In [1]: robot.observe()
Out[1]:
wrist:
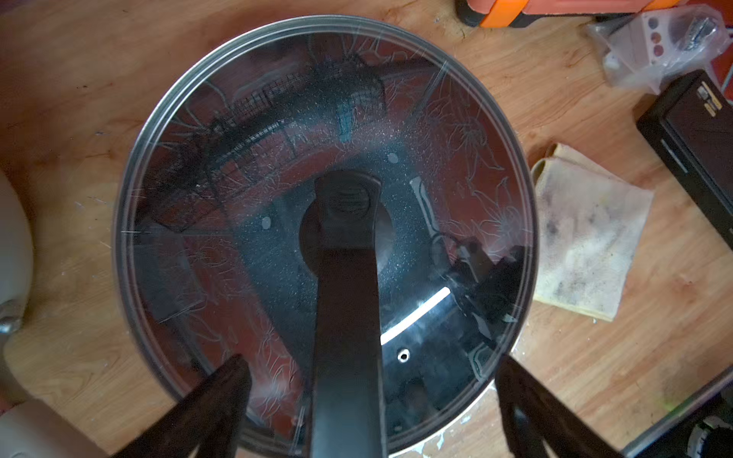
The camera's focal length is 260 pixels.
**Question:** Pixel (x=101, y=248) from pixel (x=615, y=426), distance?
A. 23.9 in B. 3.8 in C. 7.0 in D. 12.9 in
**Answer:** A.

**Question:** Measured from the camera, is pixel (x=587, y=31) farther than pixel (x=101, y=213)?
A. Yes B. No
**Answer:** A.

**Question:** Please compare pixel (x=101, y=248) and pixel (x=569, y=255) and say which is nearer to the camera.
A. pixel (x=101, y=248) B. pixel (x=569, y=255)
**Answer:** A.

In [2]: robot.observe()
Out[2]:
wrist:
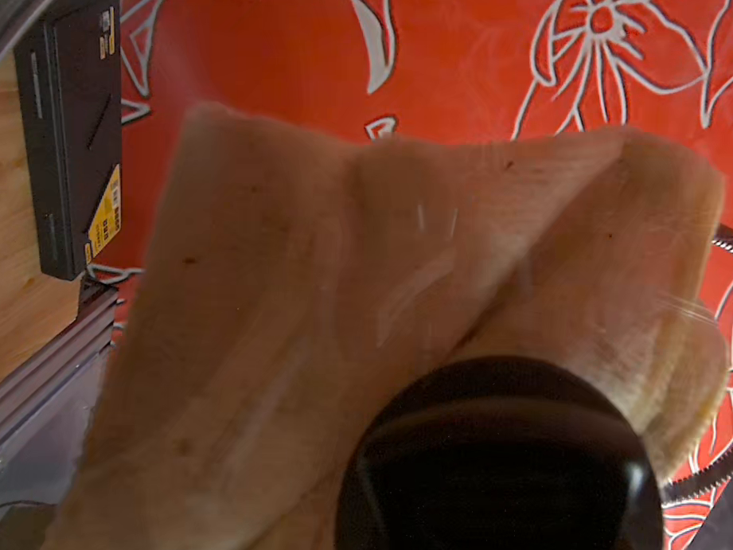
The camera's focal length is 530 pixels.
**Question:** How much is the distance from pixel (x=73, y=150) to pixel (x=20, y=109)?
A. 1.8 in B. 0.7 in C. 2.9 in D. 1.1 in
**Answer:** A.

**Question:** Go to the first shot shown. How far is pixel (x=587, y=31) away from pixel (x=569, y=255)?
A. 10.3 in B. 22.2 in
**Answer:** A.

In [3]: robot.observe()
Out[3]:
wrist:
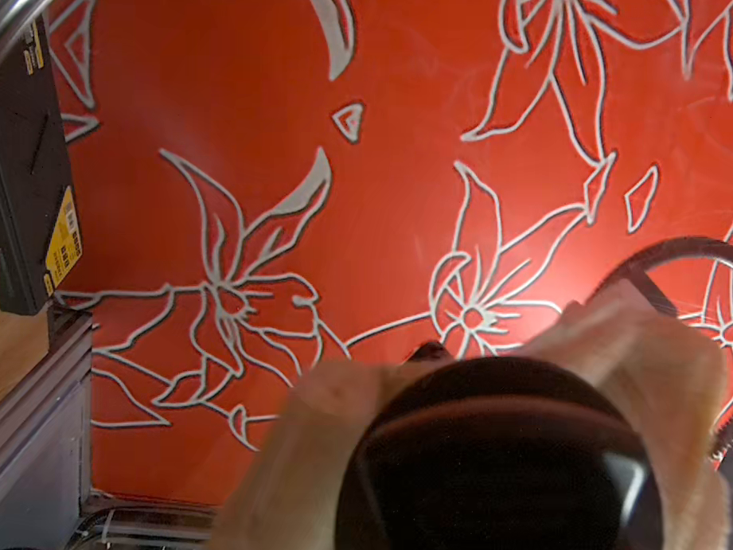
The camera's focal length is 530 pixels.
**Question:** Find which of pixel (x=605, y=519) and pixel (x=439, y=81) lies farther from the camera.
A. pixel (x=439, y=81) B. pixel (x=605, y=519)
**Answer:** A.

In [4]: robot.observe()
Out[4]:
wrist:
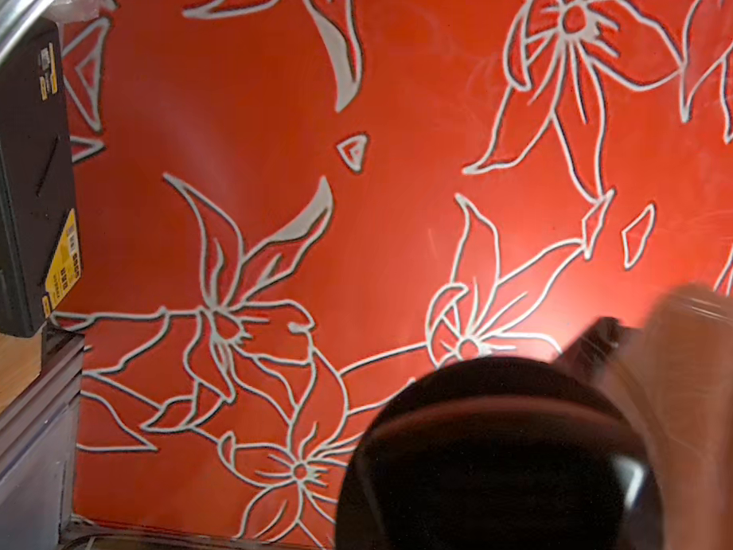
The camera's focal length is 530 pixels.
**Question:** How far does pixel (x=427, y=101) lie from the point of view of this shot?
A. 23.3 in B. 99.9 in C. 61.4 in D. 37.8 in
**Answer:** A.

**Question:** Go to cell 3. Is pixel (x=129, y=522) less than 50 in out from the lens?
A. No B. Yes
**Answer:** B.

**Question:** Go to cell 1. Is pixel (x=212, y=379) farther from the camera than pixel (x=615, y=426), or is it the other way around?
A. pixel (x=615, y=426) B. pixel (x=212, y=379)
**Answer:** A.

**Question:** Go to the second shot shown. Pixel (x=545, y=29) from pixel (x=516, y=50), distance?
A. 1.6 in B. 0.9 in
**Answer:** A.

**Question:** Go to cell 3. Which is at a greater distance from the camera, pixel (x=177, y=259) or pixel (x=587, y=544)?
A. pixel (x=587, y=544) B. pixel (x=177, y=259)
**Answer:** B.

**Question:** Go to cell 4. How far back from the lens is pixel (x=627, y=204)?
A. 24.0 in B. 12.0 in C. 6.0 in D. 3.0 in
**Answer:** A.

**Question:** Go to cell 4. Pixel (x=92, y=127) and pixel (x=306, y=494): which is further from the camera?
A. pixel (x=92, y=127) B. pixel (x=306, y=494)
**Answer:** B.

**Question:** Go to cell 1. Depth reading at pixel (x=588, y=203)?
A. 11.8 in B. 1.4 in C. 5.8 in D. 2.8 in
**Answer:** A.

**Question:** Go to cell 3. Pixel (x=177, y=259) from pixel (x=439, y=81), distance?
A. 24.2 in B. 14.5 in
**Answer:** B.

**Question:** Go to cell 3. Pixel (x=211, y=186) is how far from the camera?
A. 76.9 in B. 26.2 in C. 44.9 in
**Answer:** B.

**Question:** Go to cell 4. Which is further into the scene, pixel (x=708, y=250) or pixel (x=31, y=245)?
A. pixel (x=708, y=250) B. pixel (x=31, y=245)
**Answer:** A.

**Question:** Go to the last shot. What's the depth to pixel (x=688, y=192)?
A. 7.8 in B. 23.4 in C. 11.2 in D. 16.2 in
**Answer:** B.

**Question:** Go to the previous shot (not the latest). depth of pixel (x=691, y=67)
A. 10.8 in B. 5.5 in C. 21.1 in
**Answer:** C.

